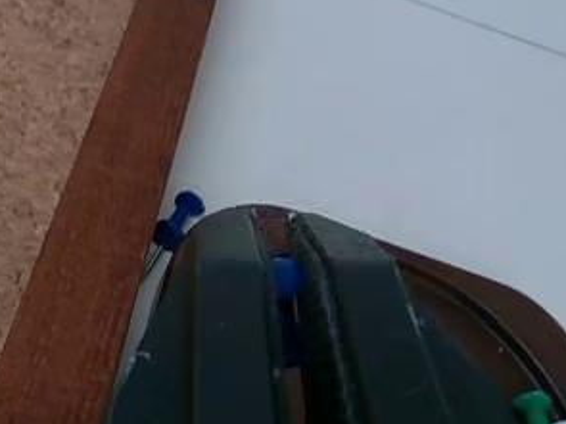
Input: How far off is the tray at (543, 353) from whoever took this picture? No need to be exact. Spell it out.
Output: sixteen centimetres
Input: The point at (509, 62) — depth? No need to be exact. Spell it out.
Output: twenty-two centimetres
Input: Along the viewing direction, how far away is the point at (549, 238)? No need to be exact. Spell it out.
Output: eighteen centimetres
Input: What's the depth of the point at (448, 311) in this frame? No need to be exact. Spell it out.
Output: fifteen centimetres
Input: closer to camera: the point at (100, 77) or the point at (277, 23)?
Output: the point at (100, 77)
